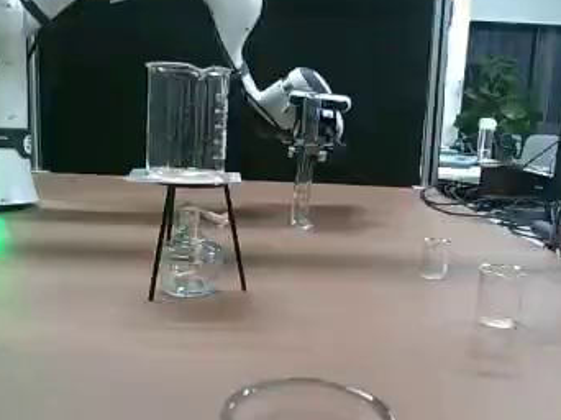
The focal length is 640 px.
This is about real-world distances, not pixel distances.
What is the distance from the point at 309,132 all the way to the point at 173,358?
2.343ft

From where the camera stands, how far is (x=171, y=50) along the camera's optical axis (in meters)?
1.814

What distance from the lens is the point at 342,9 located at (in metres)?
1.778

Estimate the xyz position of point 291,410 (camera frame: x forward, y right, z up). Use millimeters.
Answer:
(141, 2, -46)

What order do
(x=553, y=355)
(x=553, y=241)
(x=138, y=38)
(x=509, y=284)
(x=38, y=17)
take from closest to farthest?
(x=553, y=355) → (x=509, y=284) → (x=553, y=241) → (x=38, y=17) → (x=138, y=38)

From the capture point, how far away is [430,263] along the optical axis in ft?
2.786

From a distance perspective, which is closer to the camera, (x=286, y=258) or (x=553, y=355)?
(x=553, y=355)

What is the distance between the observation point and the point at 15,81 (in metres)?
1.179

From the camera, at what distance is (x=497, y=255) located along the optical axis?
1008 mm

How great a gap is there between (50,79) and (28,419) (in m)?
1.589

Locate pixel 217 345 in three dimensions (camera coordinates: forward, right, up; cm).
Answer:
(55.6, -5.5, -12.0)

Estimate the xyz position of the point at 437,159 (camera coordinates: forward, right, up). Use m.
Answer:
(1.853, 0.458, 0.144)

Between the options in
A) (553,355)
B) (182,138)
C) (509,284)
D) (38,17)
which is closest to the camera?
(553,355)

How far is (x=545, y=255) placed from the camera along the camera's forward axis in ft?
3.363

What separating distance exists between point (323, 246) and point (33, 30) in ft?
2.213

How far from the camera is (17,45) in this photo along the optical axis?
1160mm

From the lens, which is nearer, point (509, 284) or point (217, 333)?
point (217, 333)

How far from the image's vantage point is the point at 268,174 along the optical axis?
189.6 centimetres

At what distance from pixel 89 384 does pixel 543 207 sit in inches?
47.37

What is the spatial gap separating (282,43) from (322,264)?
1069mm

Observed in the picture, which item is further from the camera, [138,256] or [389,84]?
[389,84]

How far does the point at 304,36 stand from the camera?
179.8cm

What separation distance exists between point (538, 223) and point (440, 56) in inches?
28.62
